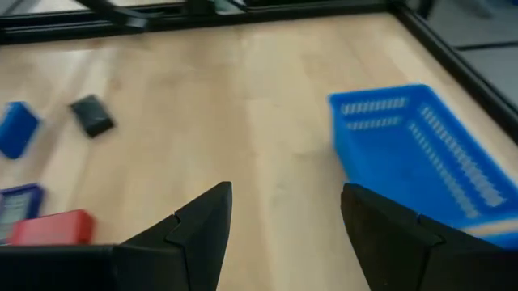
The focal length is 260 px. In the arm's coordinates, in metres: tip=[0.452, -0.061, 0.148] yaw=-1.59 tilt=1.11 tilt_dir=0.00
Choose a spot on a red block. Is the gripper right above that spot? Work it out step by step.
Red block: pixel (61, 229)
Spot straight below the gripper: (280, 288)
Offset right in the image ≈ -0.186 m
Offset up in the image ≈ 0.039 m
Image right, in the arm's axes = (cos(yaw), sin(yaw)) = (cos(-1.59), sin(-1.59)) = (-0.019, -1.000)
Image up, in the arm's axes = (-sin(yaw), cos(yaw)) = (1.000, -0.019)
Move = offset right × image right + offset up × image up = -0.186 × (-0.019, -1.000) + 0.039 × (1.000, -0.019) = (0.043, 0.185) m
Target = tip + move = (0.452, -0.061) + (0.043, 0.185) = (0.495, 0.124) m
Distance to move = √(0.043² + 0.185²) = 0.190 m
Lined up (within 0.02 m)? 0.190 ≥ 0.02, so no
